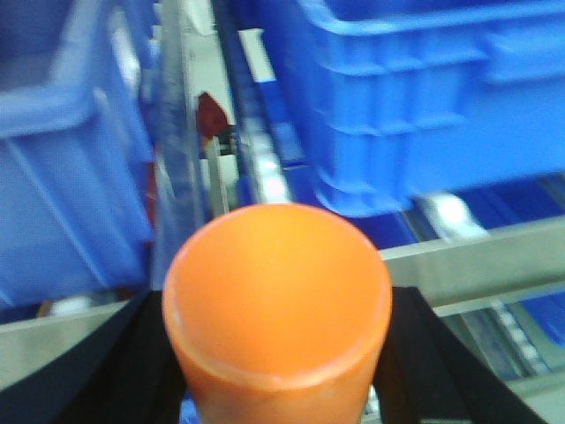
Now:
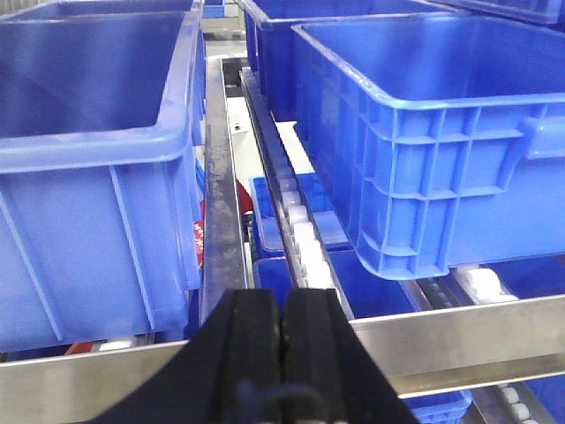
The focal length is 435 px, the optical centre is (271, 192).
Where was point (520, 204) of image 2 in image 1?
[482, 128]
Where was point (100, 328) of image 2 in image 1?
[51, 286]
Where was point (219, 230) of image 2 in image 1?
[174, 171]
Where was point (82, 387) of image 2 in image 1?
[38, 346]
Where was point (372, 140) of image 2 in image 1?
[322, 69]
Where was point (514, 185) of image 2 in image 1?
[475, 110]
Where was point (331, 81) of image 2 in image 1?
out of view
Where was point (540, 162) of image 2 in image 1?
[504, 83]
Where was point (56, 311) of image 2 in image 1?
[1, 276]
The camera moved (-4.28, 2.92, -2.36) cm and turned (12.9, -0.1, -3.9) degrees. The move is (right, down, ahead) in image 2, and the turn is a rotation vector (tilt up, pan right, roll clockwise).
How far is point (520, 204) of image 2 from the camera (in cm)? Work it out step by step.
Match in image 1: (482, 128)
Lens distortion: small
Corrected for the turn = (482, 128) rotated by (-12.9, 0.1, 3.9) degrees = (483, 241)
Disparity in x = 483 - 520 = -37 px
Pixels from centre = 483 - 271 = 212 px
Depth = (focal length * move right - pixels from centre * move ahead) / disparity = (435 * (-4.28) - 212 * (-2.36)) / (-37) = (-1861.8 - (-500.32)) / (-37) = -1361.48 / (-37) = 36.8 cm
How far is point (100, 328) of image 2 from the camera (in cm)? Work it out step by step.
Match in image 1: (51, 286)
Lens distortion: small
Corrected for the turn = (51, 286) rotated by (-12.9, 0.1, 3.9) degrees = (26, 378)
Disparity in x = 26 - 100 = -74 px
Pixels from centre = 26 - 271 = -245 px
Depth = (focal length * move right - pixels from centre * move ahead) / disparity = (435 * (-4.28) - (-245) * (-2.36)) / (-74) = (-1861.8 - 578.2) / (-74) = -2440 / (-74) = 33.0 cm
